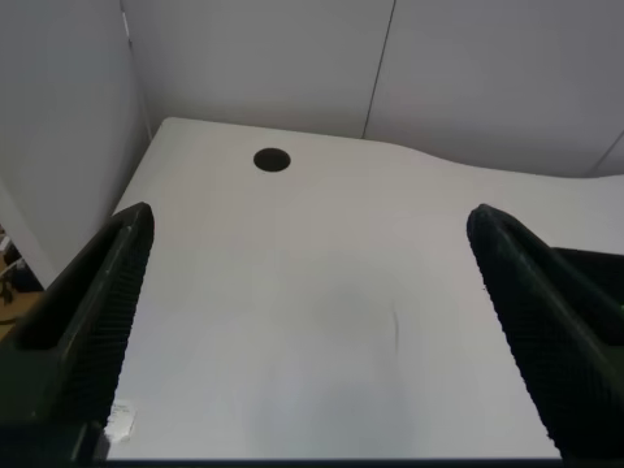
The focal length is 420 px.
Prompt: How far is the surface at (x=432, y=116) located from the surface at (x=425, y=307)?
Response: 0.356 m

Prompt: Depth ordering question: the surface at (x=425, y=307) in front of the surface at (x=22, y=151) relative to the camera? (yes/no)
Response: no

Prompt: Need to know the nearer one: the surface at (x=432, y=116) or the surface at (x=547, y=44).
Response: the surface at (x=547, y=44)

Prompt: If you stretched a string from the surface at (x=414, y=78) straight to the surface at (x=547, y=44), how long would it be?
Response: 0.184 m

Prompt: How far from the camera would you say the surface at (x=251, y=111) is?
Response: 0.740 m

